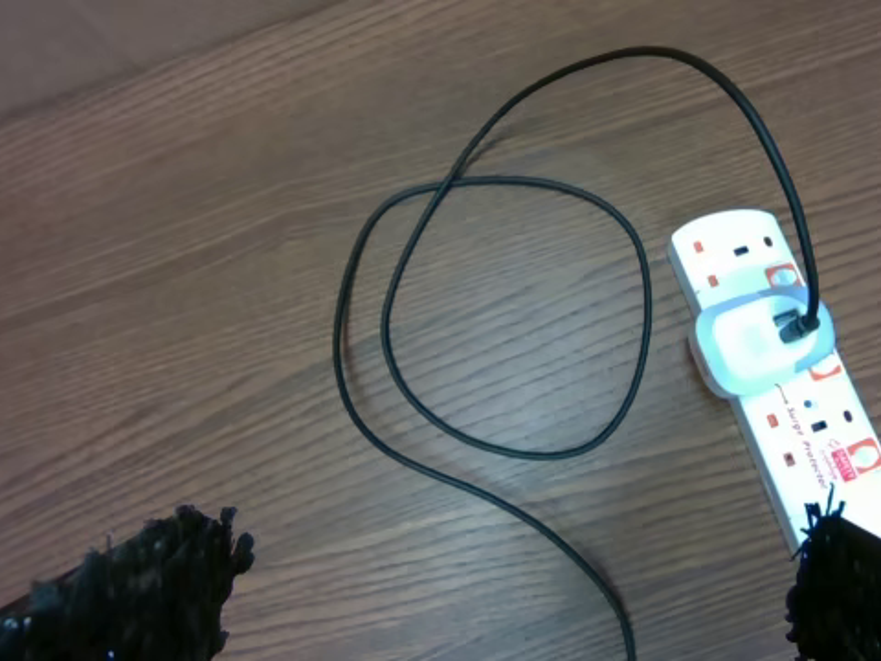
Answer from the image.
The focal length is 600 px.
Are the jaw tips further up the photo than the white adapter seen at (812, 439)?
No.
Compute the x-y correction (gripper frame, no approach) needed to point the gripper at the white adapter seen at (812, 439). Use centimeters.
You'd move 15.9 centimeters to the right and 12.0 centimeters down.
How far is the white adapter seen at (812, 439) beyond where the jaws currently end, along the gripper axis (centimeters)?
The white adapter seen at (812, 439): 20.0 centimeters.
